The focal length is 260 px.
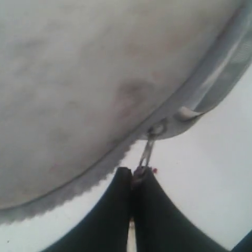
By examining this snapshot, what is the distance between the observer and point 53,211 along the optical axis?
0.240 m

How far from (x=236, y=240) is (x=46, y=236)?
8.66 inches

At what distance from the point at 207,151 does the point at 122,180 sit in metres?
0.188

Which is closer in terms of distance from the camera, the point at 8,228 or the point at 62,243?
the point at 62,243

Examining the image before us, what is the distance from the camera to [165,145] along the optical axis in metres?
0.252

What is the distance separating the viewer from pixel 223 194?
290 millimetres

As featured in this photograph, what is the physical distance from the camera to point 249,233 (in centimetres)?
31.7

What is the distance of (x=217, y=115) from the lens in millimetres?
257

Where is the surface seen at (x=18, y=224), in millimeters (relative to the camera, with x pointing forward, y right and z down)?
(234, -94, 86)

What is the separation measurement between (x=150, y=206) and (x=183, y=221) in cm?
1.2

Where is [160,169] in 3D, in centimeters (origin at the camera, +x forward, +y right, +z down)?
(26.0, 3.5, 4.4)

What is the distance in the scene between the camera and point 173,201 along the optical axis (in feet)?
0.905

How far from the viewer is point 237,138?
10.73 inches

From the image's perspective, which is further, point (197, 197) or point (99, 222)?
point (197, 197)

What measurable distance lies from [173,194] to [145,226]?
206mm

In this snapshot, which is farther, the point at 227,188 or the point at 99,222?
the point at 227,188

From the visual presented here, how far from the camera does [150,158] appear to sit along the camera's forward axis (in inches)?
9.90

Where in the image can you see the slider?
[156, 129]
